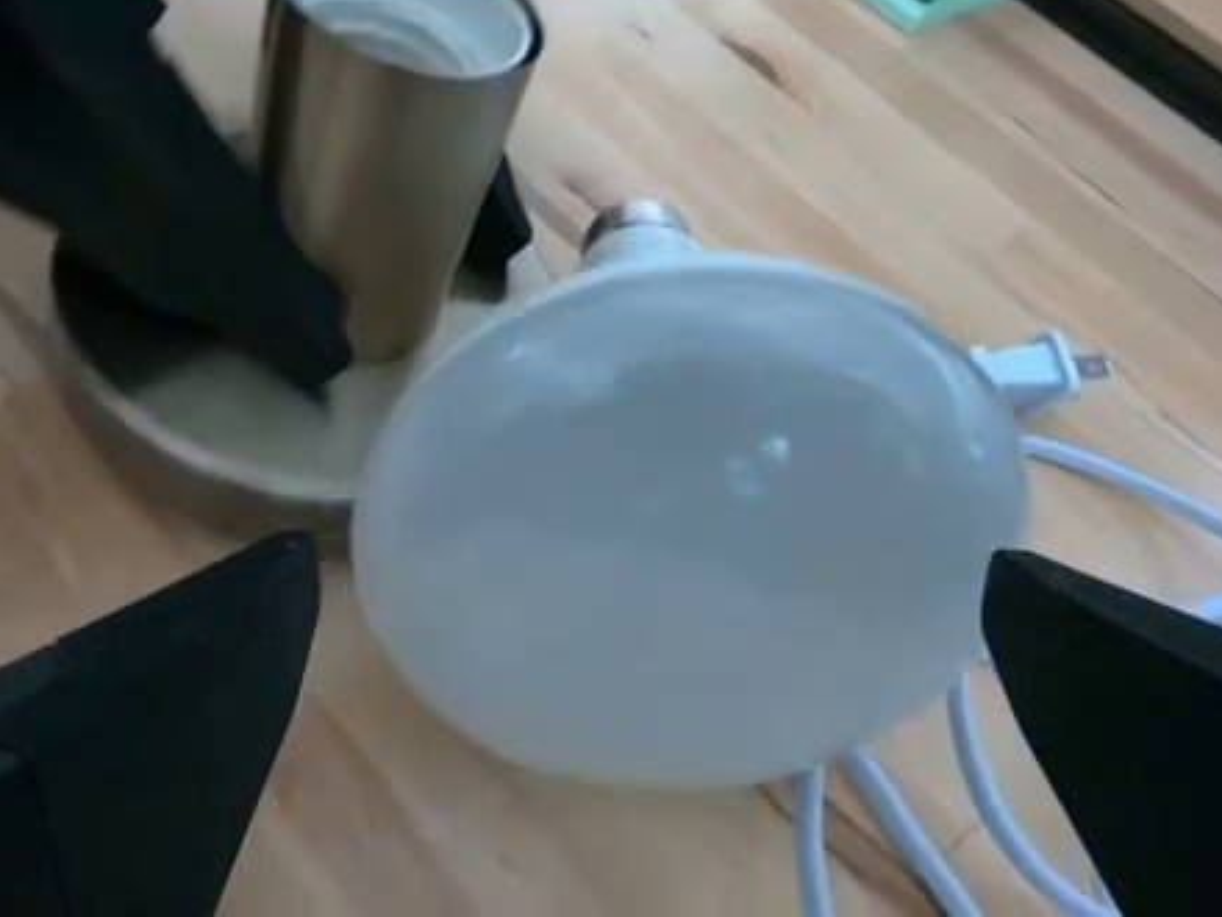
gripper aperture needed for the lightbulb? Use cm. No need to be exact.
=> 9
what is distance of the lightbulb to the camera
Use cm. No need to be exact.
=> 11
